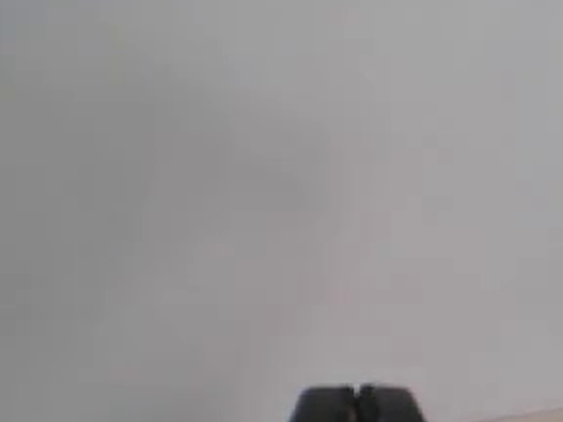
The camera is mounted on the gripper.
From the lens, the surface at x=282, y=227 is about 803 millimeters away.
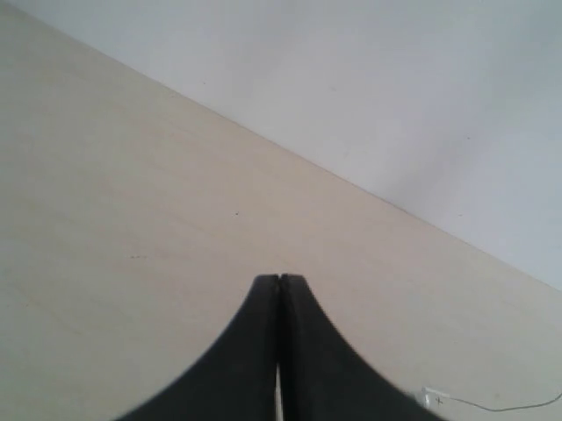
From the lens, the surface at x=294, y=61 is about 634 millimeters away.
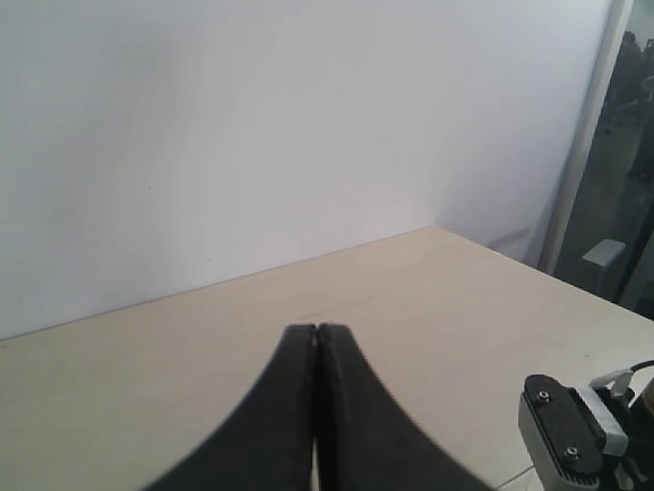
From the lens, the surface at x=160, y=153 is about 687 millimeters away.
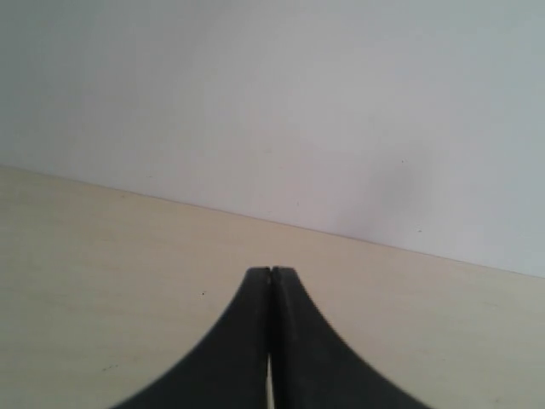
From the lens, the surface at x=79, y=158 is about 652 millimeters away.
